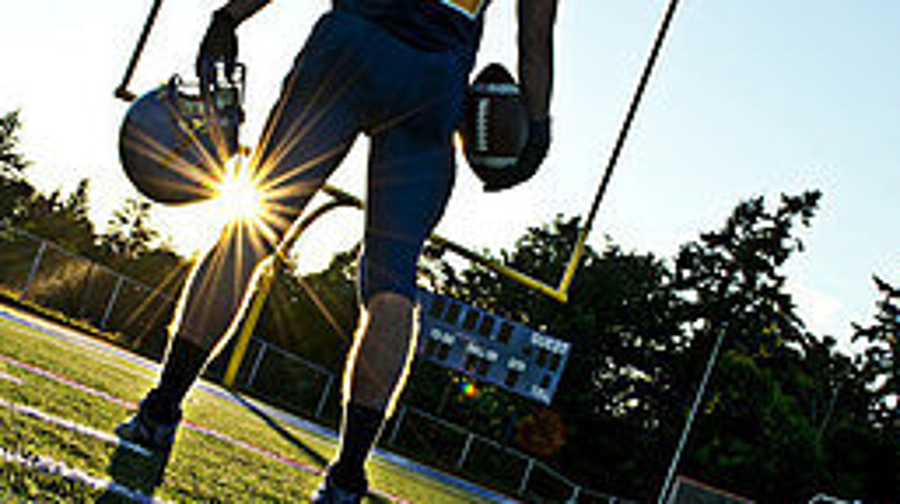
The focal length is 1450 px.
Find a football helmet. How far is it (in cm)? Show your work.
Pixel: (183, 134)
Endpoints: (138, 187), (243, 68)
Span in pixels = √((243 − 138)² + (187 − 68)²) = 159 px
Physical span ≈ 32.0 cm
Depth = focal length × physical span / span in pixels = 1450 × 32.0 / 159 = 291.8 cm
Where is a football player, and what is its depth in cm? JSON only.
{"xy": [397, 50], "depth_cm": 285.2}
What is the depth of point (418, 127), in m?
2.907
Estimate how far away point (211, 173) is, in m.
2.899
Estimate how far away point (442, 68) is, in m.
2.888
